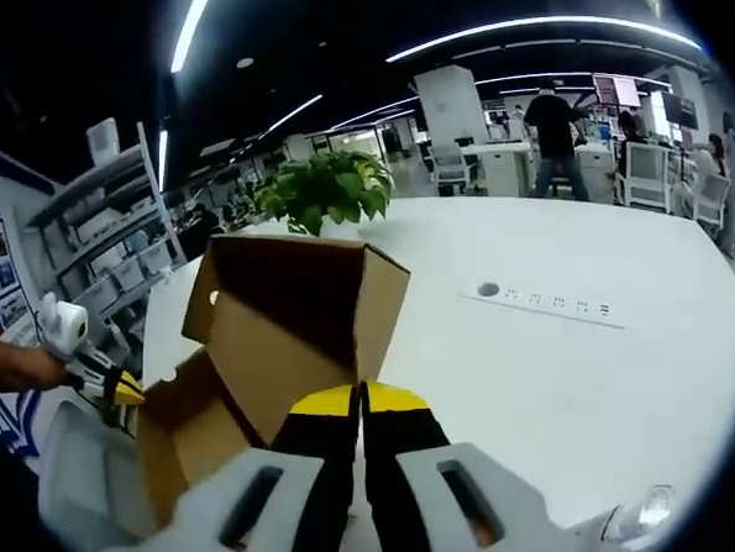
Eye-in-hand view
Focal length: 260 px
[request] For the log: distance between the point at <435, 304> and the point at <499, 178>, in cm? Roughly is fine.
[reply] ~285 cm
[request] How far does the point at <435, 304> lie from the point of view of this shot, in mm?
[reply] ~428 mm
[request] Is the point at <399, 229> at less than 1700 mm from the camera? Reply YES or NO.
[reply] YES
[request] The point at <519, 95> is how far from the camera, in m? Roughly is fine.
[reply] ~4.07 m
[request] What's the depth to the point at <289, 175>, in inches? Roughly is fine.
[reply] ~23 in
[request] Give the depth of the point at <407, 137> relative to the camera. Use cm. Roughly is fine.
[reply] ~525 cm
